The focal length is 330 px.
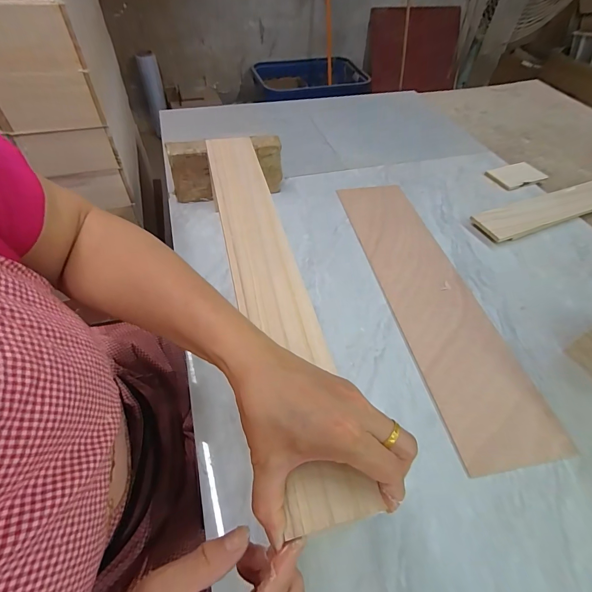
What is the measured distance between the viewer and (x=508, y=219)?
25.26 inches

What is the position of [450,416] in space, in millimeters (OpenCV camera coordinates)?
(188, 147, 408)

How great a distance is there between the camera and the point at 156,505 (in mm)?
391

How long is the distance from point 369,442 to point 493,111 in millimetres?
1193

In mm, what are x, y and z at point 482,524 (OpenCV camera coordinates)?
(190, 233, 341)

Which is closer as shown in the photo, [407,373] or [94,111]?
[407,373]

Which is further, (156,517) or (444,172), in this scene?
(444,172)

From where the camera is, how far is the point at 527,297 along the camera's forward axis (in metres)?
0.538

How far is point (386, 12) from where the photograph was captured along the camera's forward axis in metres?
2.139

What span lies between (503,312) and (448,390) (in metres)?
0.183

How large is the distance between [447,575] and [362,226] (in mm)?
514

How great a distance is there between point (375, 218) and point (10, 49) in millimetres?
608

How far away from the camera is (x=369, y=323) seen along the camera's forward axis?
49.8 cm

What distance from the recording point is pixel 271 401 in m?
0.220

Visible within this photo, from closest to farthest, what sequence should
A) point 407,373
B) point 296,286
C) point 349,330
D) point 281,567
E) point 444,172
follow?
point 281,567 → point 296,286 → point 407,373 → point 349,330 → point 444,172

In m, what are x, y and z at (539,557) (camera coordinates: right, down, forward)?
(0.236, 0.253, 0.324)

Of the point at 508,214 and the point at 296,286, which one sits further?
the point at 508,214

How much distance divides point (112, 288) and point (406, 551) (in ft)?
1.190

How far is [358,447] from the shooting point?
0.682 feet

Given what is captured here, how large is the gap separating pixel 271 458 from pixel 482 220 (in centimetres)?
61.2

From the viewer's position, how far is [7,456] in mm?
157

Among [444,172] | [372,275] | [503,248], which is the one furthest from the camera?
[444,172]

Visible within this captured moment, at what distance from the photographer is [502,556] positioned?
1.066ft
